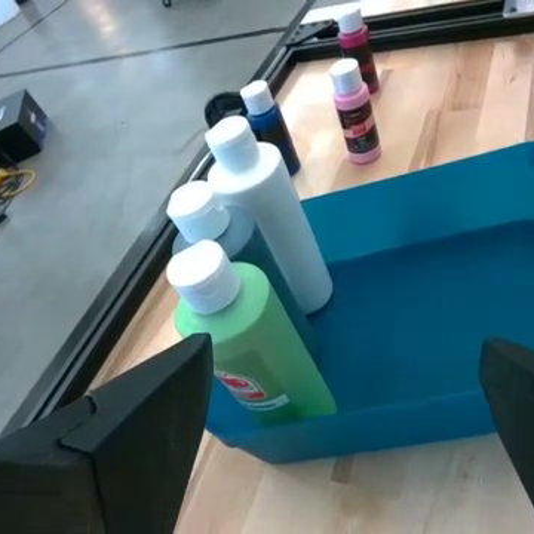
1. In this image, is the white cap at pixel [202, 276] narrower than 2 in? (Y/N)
Y.
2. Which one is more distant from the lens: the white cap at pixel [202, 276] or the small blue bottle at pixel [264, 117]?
small blue bottle
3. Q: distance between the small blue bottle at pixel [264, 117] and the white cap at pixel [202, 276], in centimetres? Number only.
30.6
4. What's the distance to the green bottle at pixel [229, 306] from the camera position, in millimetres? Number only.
221
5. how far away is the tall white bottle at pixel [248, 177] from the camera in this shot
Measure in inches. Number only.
11.5
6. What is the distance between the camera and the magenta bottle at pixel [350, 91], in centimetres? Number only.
44.0
